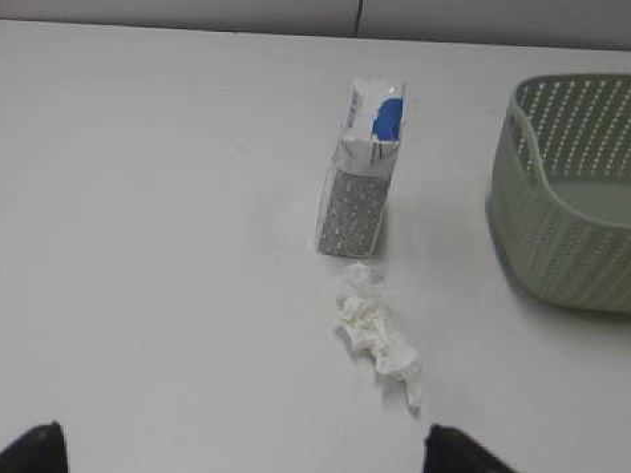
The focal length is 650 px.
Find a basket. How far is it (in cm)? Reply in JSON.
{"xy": [573, 169], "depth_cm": 51.3}
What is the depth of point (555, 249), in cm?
40.1
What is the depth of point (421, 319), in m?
0.44
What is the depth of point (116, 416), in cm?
39.3
